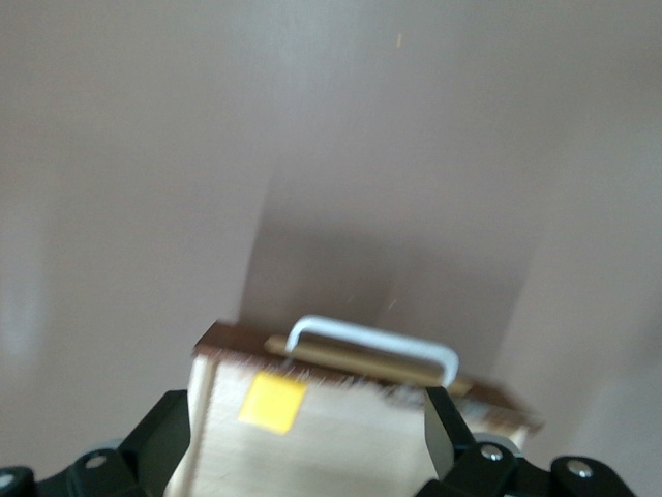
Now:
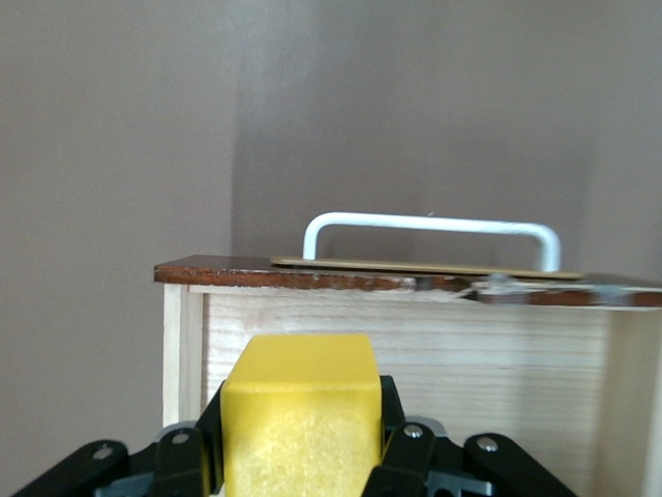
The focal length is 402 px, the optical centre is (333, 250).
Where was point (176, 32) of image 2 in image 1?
[230, 143]
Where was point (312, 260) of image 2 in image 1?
[292, 350]
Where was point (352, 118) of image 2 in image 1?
[347, 225]
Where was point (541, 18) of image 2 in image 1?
[501, 178]
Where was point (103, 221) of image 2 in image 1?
[152, 265]
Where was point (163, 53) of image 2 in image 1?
[218, 156]
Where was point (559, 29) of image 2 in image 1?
[512, 188]
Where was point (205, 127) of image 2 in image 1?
[238, 213]
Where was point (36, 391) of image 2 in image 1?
[81, 375]
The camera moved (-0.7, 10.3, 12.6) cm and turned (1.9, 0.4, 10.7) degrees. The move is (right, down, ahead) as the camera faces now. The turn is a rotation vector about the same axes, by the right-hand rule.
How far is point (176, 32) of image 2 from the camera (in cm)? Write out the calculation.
In image 1: (230, 143)
Lens distortion: small
With the camera's turn undone = (230, 143) rotated by (-1.9, -0.4, -10.7) degrees = (211, 178)
Parallax in y = 178 − 32 = 146 px
Pixels from centre = 178 − 250 = -72 px
Depth = (focal length × move down − pixels from centre × move ahead) / parallax = (402 × 10.3 − (-72) × 12.6) / 146 = (4140.6 − (-907.2)) / 146 = 5047.8 / 146 = 34.6 cm
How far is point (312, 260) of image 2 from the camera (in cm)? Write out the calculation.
In image 1: (292, 350)
Lens distortion: small
With the camera's turn undone = (292, 350) rotated by (-1.9, -0.4, -10.7) degrees = (310, 370)
Parallax in y = 370 − 260 = 110 px
Pixels from centre = 370 − 250 = 120 px
Depth = (focal length × move down − pixels from centre × move ahead) / parallax = (402 × 10.3 − 120 × 12.6) / 110 = (4140.6 − 1512) / 110 = 2628.6 / 110 = 23.9 cm
